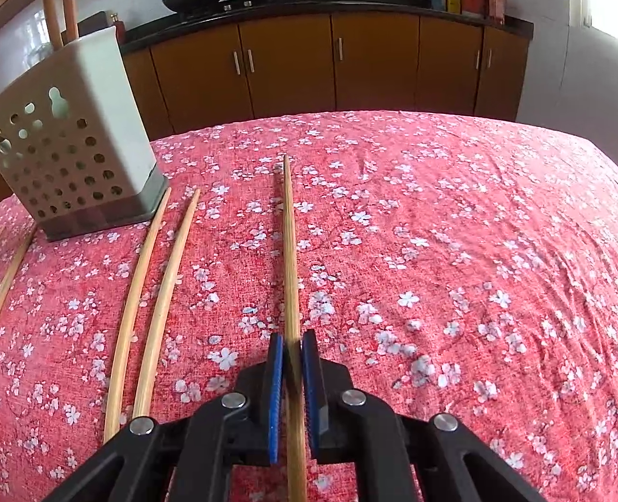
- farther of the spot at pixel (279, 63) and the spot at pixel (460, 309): The spot at pixel (279, 63).
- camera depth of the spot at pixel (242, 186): 214 millimetres.
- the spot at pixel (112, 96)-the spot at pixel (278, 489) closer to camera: The spot at pixel (278, 489).
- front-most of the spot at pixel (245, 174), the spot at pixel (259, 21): The spot at pixel (245, 174).
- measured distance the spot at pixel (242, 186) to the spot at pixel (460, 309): 167 millimetres.
